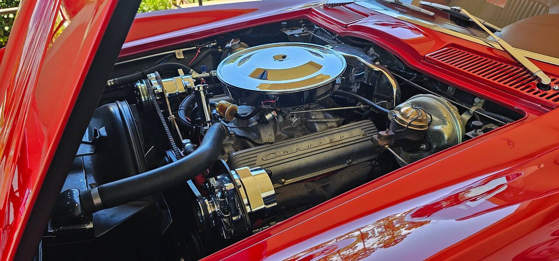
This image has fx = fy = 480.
> In this picture, how far from the camera is the windshield wiper seen at (512, 52)? Tell me briefly.
I'd estimate 1.47 m.
> Quick check: width of the black radiator hose seen at (157, 175)? Tell me briefly.
I'd put it at 0.05 m.
> Please compute the straight-line distance between the round air cleaner lid seen at (281, 75) and the black radiator hose seen at (157, 175). Tell me briefly.
The distance is about 0.50 m.
> Is the round air cleaner lid nearer the camera than the hood louver vent seen at (339, 15), or is it the reverse? Tell me briefly.
The round air cleaner lid is closer.
> Please check if the windshield wiper seen at (512, 52)'s width goes beyond 0.05 m.
No
> Check the length of the round air cleaner lid. Tell me briefly.
Roughly 0.38 m.
> What's the depth to the black radiator hose seen at (157, 175)? Tell me briefly.
About 1.15 m.
